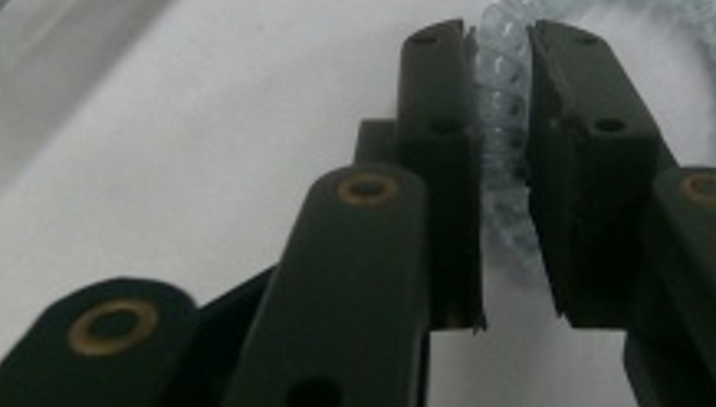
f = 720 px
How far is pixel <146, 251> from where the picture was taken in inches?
4.5 in
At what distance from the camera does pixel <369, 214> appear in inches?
3.0 in
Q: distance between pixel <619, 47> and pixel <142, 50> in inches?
2.8 in
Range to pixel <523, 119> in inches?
3.9 in
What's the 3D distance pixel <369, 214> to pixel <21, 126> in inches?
2.5 in
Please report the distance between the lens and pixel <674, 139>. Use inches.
4.1 in
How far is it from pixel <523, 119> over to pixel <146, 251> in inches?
2.4 in
